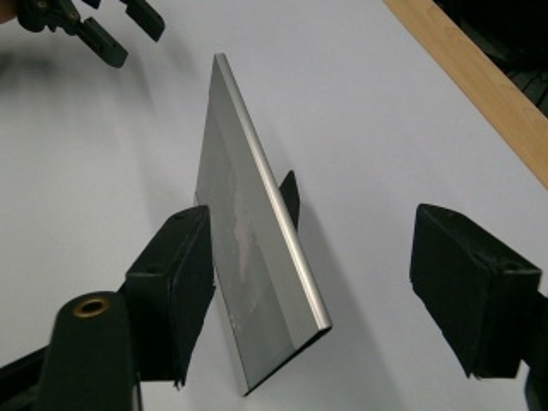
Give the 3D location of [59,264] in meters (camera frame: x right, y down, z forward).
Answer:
(-0.174, 0.048, 0.303)

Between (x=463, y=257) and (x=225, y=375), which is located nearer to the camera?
(x=463, y=257)

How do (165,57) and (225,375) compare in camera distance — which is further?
(165,57)

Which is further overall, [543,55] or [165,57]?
[543,55]

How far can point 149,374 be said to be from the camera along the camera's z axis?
71mm

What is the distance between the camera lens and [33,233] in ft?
1.036

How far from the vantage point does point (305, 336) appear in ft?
0.463

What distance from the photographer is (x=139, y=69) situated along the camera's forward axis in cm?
42.2

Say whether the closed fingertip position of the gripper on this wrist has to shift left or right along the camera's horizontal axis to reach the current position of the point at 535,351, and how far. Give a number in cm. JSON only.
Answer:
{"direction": "right", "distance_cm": 3.7}

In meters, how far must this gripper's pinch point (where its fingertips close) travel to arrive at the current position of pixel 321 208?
0.227

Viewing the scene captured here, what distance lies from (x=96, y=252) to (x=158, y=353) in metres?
0.269

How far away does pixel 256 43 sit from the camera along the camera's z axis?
453 millimetres

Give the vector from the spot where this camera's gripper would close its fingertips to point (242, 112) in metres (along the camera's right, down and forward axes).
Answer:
(-0.026, -0.053, 0.074)

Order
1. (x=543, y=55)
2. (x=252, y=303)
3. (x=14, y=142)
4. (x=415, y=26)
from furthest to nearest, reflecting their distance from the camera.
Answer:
1. (x=543, y=55)
2. (x=415, y=26)
3. (x=14, y=142)
4. (x=252, y=303)

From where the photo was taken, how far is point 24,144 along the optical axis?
0.364 m

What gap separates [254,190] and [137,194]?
0.198 meters

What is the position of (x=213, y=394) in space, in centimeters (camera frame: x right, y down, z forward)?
(-4.2, 13.1, 25.7)

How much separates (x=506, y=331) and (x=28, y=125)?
43.6 cm

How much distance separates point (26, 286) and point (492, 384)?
1.177ft

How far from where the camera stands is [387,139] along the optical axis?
382 mm

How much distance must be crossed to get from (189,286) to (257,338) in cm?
13.5

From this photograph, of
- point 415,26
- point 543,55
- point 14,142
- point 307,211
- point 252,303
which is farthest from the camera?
point 543,55

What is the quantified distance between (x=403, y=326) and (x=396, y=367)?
31 mm

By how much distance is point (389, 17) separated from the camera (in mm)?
490

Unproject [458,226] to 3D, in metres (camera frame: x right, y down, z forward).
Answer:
(0.042, 0.005, 0.084)

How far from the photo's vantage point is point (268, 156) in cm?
36.5

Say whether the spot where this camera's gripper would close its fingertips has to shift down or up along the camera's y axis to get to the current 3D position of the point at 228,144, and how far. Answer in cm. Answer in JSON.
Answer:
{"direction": "up", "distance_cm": 4.0}
